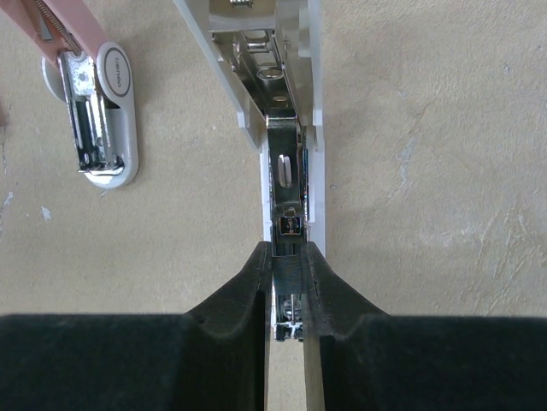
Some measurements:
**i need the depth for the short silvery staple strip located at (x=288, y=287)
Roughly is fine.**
15 centimetres

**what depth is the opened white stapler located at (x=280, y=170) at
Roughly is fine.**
14 centimetres

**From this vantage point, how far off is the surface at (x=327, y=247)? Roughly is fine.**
18 centimetres

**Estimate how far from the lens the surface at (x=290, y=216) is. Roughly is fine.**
15 centimetres

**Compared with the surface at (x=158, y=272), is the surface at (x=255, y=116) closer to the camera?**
Yes

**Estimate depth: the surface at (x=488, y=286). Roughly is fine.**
18 centimetres

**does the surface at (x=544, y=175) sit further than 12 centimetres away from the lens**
Yes

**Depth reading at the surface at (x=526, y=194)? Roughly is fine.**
17 centimetres

